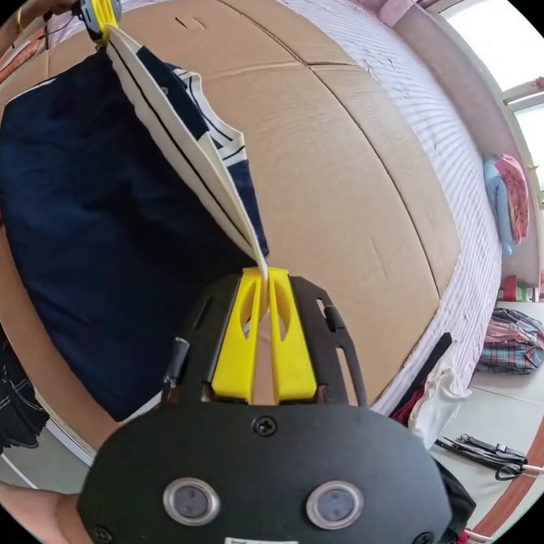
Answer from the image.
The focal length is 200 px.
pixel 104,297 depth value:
21.2 cm
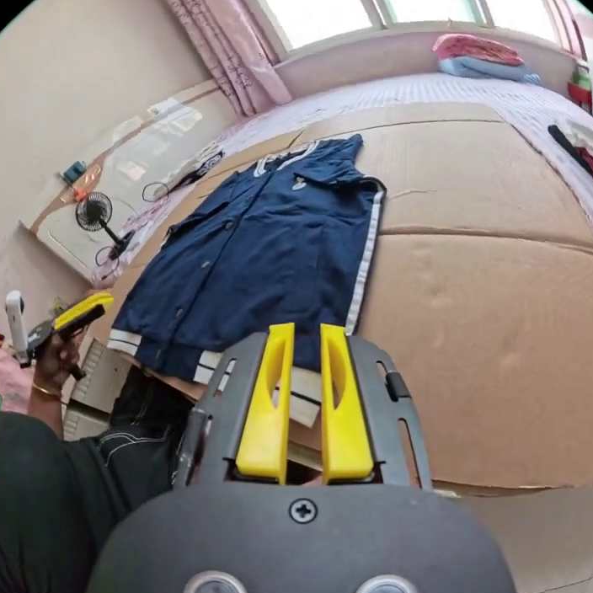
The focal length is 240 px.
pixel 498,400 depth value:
18.8 cm
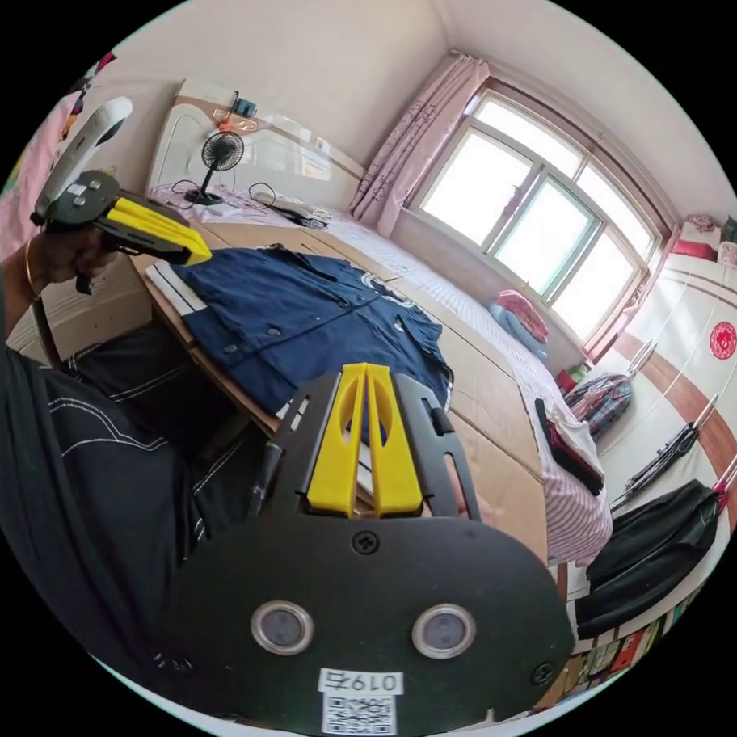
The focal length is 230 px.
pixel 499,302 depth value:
266.5 cm
